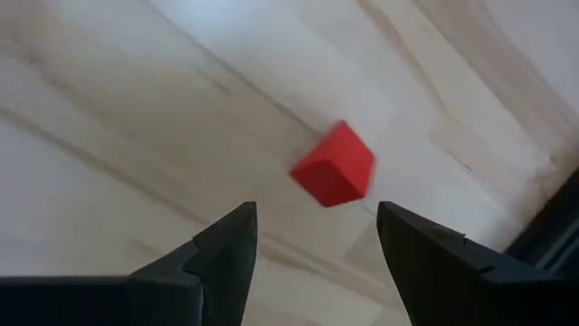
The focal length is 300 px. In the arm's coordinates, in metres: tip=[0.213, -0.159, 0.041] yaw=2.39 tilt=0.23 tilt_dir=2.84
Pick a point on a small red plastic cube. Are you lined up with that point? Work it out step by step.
Small red plastic cube: at (334, 164)
Spot straight below the gripper: (295, 177)
Error right in the image ≈ 0.015 m
Error up in the image ≈ 0.010 m
Image right, in the arm's axes = (cos(yaw), sin(yaw)) = (cos(2.39), sin(2.39)) = (-0.731, 0.683)
Image up, in the arm's axes = (-sin(yaw), cos(yaw)) = (-0.683, -0.731)
Move = error right × image right + error up × image up = 0.015 × (-0.731, 0.683) + 0.010 × (-0.683, -0.731) = (-0.018, 0.003) m
Target = tip + move = (0.213, -0.159) + (-0.018, 0.003) = (0.195, -0.156) m
Distance to move = √((-0.018)² + 0.003²) = 0.018 m
Lined up (within 0.02 m)? 0.018 < 0.02, so yes
